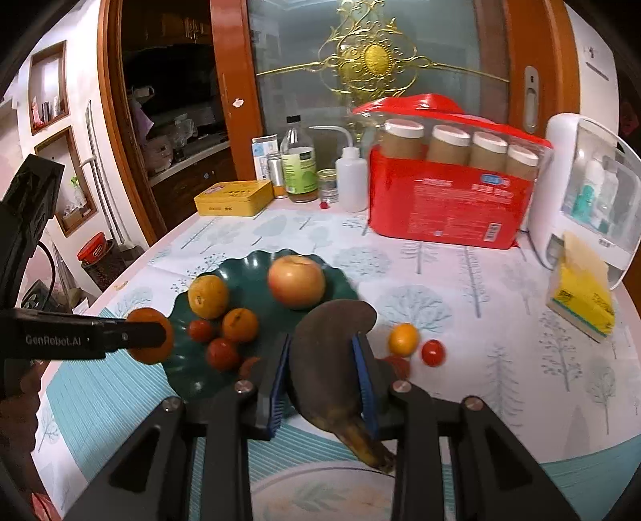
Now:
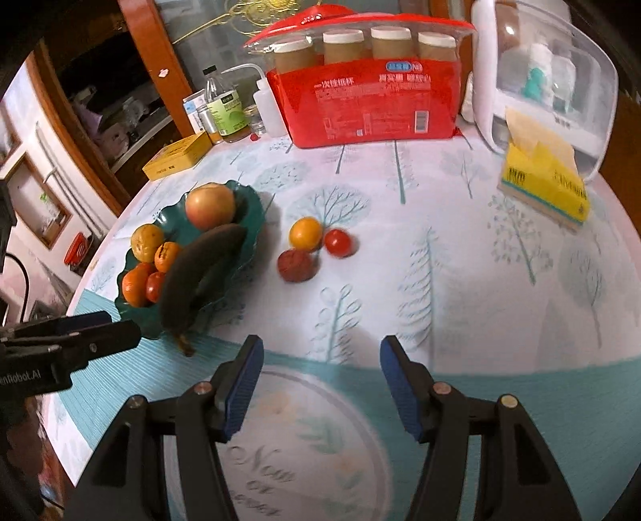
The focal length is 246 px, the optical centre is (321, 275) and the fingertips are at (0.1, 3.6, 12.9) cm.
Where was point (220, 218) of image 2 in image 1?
[310, 301]
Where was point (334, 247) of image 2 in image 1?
[430, 357]
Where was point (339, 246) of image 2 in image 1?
[435, 357]
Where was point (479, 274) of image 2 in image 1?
[532, 385]
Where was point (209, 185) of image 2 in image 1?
[299, 258]
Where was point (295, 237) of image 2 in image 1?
[396, 342]
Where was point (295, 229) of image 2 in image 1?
[396, 334]
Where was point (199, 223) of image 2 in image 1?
[286, 299]
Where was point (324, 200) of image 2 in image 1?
[410, 301]
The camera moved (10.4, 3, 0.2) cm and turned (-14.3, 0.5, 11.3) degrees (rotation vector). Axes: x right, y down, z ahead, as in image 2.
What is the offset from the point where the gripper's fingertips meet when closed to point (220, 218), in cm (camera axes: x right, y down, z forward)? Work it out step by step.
Same point in image 1: (310, 301)
Lens distortion: too large to triangulate
Estimated depth ~ 27.0 cm
Right of the camera ~ -12.0 cm
Down from the camera ~ -6.8 cm
Offset = (right, down, depth) - fingertips = (-12.0, -6.8, 27.0) - (0.1, 3.6, 12.9) = (-12.1, -10.4, 14.1) cm
Would closing now pinch that exact spot? no
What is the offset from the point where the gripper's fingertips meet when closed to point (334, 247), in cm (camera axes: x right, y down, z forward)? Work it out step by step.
Same point in image 1: (430, 357)
Lens distortion: too large to triangulate
Estimated depth ~ 22.5 cm
Right of the camera = (x - centre x) * depth / focal length = (334 - 321) * 22.5 / 246 = 1.2 cm
Down from the camera = (y - centre y) * depth / focal length = (247 - 275) * 22.5 / 246 = -2.6 cm
Offset = (right, down, depth) - fingertips = (1.2, -2.6, 22.5) - (0.1, 3.6, 12.9) = (1.1, -6.2, 9.6) cm
Would closing now pinch that exact spot? no
